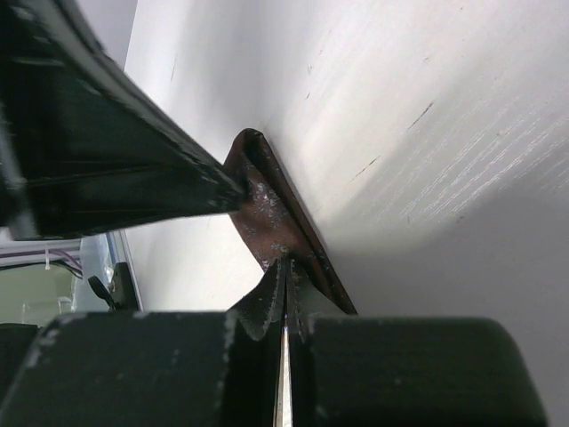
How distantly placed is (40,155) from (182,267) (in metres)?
0.15

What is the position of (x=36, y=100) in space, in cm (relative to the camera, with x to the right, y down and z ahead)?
(-8.2, -4.1, 10.8)

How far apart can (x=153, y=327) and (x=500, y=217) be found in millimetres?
93

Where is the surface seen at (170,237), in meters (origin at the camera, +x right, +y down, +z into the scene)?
(-0.093, 0.010, 0.269)

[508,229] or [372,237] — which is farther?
[372,237]

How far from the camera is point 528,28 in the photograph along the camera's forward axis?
0.08 meters

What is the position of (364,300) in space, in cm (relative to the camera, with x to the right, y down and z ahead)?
(2.9, 2.8, 12.7)

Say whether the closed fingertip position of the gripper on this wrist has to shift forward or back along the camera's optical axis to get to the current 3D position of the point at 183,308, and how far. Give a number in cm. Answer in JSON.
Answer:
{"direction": "forward", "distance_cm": 10.5}

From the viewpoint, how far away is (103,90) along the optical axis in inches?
4.48

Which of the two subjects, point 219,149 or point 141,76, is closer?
point 219,149

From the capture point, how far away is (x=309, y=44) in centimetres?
14.2

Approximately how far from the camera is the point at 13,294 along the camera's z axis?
27.79 inches

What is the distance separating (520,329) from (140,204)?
0.14 metres

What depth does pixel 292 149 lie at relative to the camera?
154 mm

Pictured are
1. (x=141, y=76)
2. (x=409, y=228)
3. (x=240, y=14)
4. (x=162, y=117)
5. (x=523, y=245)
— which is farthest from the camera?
(x=141, y=76)

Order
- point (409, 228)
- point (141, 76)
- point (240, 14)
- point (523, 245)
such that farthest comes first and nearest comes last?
point (141, 76) → point (240, 14) → point (409, 228) → point (523, 245)

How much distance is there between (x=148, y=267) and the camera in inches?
12.23

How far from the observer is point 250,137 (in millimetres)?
164

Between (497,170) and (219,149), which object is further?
(219,149)

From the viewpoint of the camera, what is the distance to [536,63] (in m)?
0.08

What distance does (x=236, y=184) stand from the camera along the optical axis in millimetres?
156

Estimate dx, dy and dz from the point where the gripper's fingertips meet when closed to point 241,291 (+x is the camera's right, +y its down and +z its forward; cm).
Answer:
(-2.4, 2.0, 4.0)

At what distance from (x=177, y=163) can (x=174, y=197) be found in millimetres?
16

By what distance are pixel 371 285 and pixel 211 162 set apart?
0.09m

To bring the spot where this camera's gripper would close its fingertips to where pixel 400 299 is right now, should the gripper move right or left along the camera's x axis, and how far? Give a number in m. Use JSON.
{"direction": "right", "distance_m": 0.040}

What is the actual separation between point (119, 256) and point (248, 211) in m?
0.28

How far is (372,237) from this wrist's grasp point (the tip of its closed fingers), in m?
0.04
